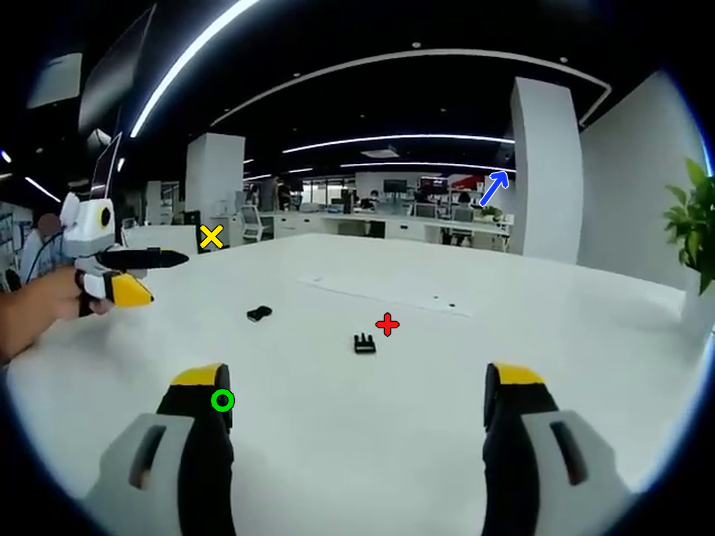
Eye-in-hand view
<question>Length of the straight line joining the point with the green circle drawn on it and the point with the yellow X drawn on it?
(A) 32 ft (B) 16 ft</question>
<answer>(B) 16 ft</answer>
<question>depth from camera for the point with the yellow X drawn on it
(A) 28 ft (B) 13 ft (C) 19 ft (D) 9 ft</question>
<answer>(B) 13 ft</answer>
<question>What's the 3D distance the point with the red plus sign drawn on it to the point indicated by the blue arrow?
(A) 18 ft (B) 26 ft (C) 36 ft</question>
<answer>(A) 18 ft</answer>
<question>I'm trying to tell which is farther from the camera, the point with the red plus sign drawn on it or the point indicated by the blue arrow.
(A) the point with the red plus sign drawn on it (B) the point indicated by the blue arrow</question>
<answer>(B) the point indicated by the blue arrow</answer>
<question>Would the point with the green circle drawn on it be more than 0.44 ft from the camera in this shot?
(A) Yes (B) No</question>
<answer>(B) No</answer>
